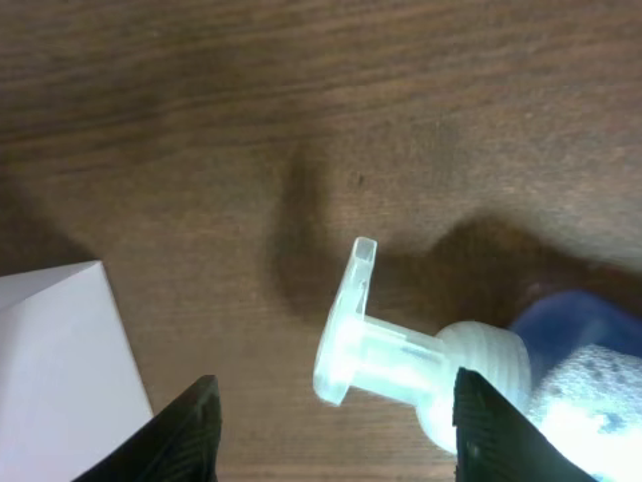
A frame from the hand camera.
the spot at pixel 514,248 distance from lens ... 15.3 cm
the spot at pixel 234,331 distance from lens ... 17.2 cm
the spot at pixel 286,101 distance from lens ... 14.7 cm
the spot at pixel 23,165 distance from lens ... 16.3 cm
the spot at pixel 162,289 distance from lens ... 17.1 cm
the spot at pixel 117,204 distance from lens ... 16.3 cm
